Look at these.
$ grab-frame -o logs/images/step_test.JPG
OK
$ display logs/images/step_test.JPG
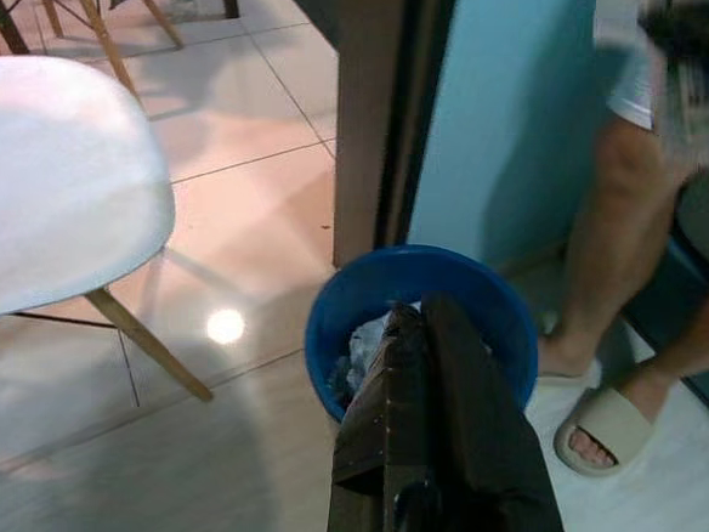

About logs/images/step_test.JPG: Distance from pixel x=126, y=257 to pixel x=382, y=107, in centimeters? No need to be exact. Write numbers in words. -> Thirty-four centimetres.
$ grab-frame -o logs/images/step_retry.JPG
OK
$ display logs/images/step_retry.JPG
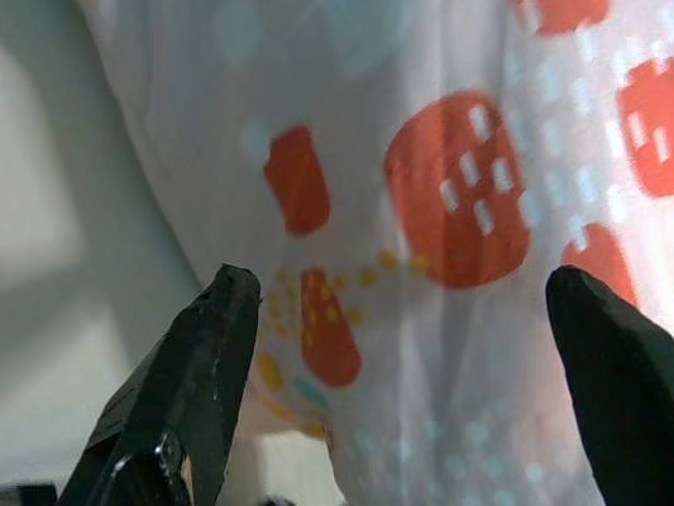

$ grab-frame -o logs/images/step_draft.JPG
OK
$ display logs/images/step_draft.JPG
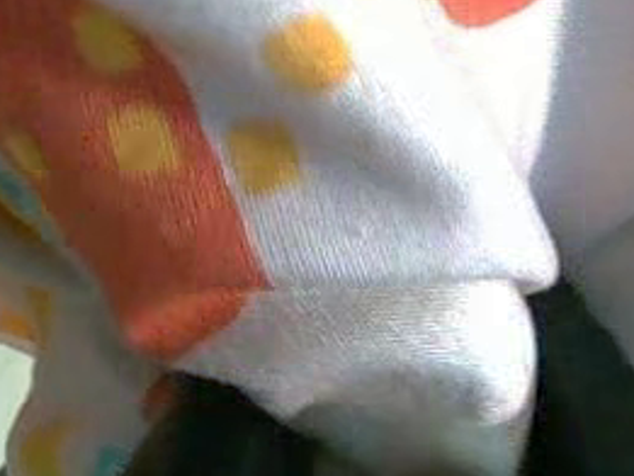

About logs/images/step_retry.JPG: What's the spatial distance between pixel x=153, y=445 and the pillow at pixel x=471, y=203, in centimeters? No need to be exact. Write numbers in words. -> Nine centimetres.
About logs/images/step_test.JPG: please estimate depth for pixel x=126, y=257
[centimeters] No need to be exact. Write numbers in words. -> Fifty-four centimetres.
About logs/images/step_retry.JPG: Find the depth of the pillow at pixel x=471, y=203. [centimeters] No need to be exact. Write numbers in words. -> Twelve centimetres.
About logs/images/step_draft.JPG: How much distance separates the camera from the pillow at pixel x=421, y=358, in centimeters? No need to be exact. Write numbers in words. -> Seven centimetres.
